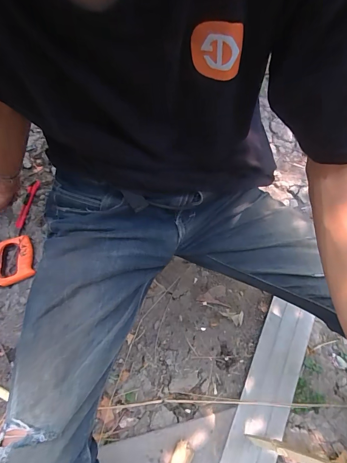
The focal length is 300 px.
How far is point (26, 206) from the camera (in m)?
0.833
